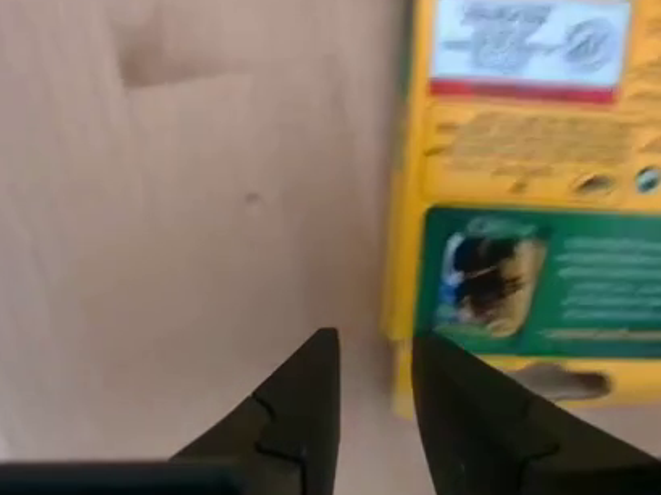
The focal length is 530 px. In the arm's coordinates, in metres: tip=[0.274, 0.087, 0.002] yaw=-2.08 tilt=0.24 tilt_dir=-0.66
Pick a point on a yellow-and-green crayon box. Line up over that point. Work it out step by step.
Yellow-and-green crayon box: pixel (584, 81)
Spot straight below the gripper: (375, 333)
Offset right in the picture ≈ 0.038 m
Offset up in the picture ≈ 0.055 m
Picture right, in the arm's axes = (cos(yaw), sin(yaw)) = (cos(-2.08), sin(-2.08)) = (-0.487, -0.873)
Picture up, in the arm's axes = (-sin(yaw), cos(yaw)) = (0.873, -0.487)
Move = offset right · picture right + offset up · picture up = 0.038 · (-0.487, -0.873) + 0.055 · (0.873, -0.487) = (0.030, -0.060) m
Target = tip + move = (0.274, 0.087) + (0.030, -0.060) = (0.304, 0.027) m
Length of the move = √(0.030² + (-0.060)²) = 0.067 m
Lined up before moving (within 0.02 m)? 0.067 ≥ 0.02, so no
